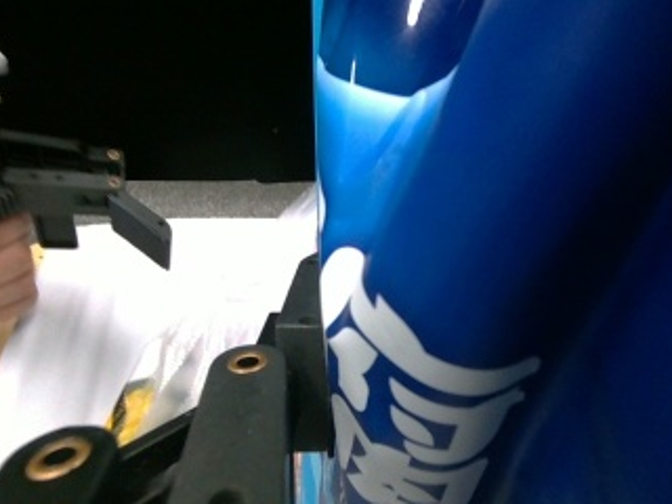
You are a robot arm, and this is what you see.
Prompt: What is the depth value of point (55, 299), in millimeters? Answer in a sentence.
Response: The photo places point (55, 299) at a depth of 310 mm.

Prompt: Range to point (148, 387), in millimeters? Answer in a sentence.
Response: The camera is separated from point (148, 387) by 239 mm.

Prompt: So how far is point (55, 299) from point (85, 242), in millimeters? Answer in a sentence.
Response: Point (55, 299) and point (85, 242) are 52 mm apart.

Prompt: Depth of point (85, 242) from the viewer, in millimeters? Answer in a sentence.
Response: The z-distance from the camera to point (85, 242) is 347 mm.

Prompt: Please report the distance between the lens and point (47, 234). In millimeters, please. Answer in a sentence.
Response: From where the picture was taken, point (47, 234) is about 242 mm away.

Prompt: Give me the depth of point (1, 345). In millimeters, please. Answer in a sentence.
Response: Measured from the camera, point (1, 345) is 287 mm away.

